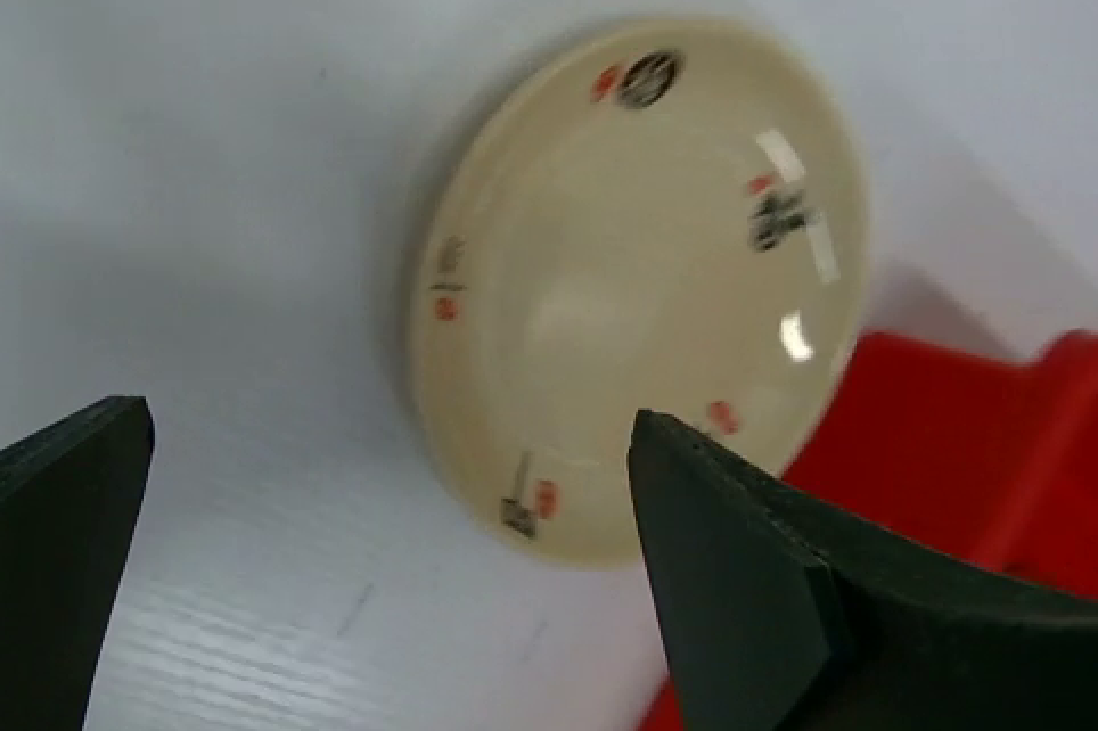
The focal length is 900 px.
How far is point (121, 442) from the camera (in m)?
0.14
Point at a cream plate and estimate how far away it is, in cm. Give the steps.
Position in the image: (650, 231)
Opposite edges: (513, 542), (764, 39)
Size in pixels = sqrt((764 - 513)^2 + (542 - 39)^2) = 562 px
Physical size: about 15.1 cm
Depth = focal length * physical size / size in pixels = 900 * 15.1 / 562 = 24.2 cm
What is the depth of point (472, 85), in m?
0.22
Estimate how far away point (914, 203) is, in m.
0.30
